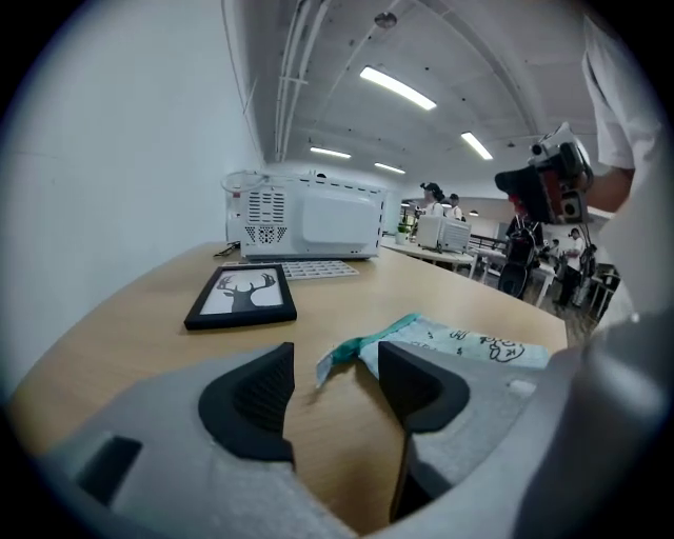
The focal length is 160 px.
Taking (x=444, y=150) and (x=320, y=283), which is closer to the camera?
(x=320, y=283)

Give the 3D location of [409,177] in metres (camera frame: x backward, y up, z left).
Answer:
(-5.671, 3.628, -2.918)

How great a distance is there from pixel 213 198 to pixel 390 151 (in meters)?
6.232

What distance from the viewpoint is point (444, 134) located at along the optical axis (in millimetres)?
3142

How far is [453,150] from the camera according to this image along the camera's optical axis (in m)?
3.818

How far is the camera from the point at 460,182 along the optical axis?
422.8 cm

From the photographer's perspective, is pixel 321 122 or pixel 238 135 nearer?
pixel 238 135

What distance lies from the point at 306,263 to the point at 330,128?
562.0 centimetres

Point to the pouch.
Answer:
(463,344)

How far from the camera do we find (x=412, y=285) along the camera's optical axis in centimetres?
39.5

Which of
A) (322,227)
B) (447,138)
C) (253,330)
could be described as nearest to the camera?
(253,330)

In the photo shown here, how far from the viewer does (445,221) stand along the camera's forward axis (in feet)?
3.517

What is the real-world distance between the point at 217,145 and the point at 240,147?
84.6 centimetres

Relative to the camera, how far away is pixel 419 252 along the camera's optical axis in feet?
3.471

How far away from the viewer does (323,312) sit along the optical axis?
0.252 metres

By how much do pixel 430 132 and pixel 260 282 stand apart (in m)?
5.552

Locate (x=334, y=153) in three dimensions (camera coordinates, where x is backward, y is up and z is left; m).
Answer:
(-4.287, 3.484, 0.099)

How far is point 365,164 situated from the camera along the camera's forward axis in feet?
16.828
